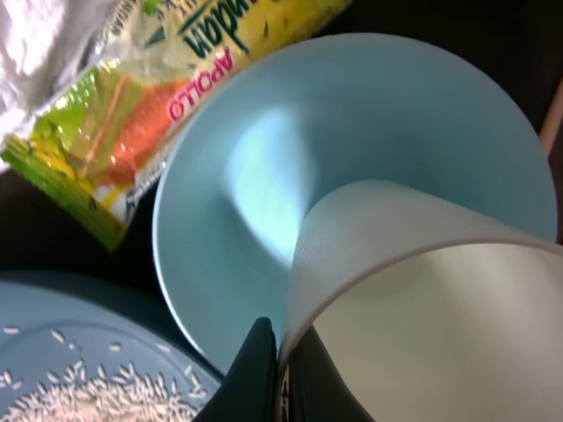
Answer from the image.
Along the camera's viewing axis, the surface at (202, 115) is 105 mm out.
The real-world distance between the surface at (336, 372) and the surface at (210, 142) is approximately 75 mm.
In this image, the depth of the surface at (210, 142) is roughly 114 mm.
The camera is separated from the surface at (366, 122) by 124 mm.
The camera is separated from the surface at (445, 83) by 111 mm.
